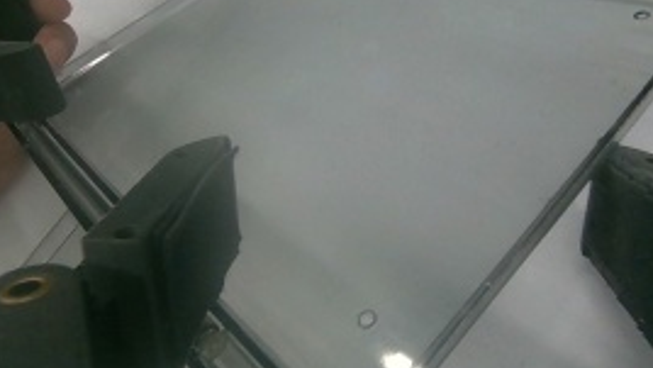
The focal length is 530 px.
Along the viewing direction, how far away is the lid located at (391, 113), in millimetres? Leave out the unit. 143
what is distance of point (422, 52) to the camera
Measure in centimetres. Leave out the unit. 15.2
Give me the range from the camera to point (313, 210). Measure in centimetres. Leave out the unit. 13.1
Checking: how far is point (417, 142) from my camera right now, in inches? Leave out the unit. 5.2
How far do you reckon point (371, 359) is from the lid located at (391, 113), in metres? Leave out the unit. 0.069
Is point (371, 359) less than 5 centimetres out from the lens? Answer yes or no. No
